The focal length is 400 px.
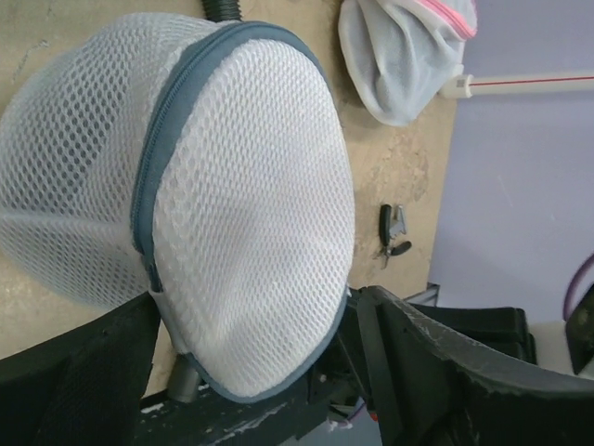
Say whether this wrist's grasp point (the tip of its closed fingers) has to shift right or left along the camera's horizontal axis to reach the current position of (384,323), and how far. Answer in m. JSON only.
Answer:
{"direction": "right", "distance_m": 0.041}

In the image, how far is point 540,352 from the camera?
9.37 inches

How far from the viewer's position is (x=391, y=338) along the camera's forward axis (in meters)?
0.125

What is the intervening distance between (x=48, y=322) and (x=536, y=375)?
0.866 feet

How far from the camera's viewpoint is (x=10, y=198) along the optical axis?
0.143 meters

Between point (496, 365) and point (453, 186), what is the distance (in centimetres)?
71.0

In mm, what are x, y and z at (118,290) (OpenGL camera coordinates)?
(-68, -26, -150)

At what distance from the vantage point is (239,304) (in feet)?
0.548

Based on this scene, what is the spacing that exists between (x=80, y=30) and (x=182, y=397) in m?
0.272

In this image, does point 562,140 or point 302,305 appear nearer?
point 302,305

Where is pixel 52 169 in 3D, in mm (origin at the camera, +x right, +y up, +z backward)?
(-85, 18, -135)

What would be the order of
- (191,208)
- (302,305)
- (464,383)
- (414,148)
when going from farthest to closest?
(414,148)
(302,305)
(191,208)
(464,383)

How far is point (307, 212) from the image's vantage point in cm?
21.4

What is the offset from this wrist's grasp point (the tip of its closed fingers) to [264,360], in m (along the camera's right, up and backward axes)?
(-0.003, -0.034, -0.026)

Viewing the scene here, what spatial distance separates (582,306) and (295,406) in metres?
0.328

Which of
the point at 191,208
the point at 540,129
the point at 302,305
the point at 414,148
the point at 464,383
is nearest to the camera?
the point at 464,383

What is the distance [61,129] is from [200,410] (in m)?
0.295

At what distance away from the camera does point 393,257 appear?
24.02 inches

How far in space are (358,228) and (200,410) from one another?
0.280 meters

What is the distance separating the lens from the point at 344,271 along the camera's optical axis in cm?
23.9

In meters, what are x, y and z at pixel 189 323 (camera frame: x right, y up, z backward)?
(-0.037, -0.035, -0.138)

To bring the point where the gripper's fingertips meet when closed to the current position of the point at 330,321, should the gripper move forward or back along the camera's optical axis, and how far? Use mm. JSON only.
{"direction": "forward", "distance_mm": 73}

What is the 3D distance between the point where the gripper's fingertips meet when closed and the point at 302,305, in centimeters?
6.2

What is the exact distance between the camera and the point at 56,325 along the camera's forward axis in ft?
0.811

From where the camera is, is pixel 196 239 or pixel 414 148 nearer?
pixel 196 239

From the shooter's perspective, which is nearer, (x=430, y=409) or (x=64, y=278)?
(x=430, y=409)

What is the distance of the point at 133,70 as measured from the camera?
128 millimetres
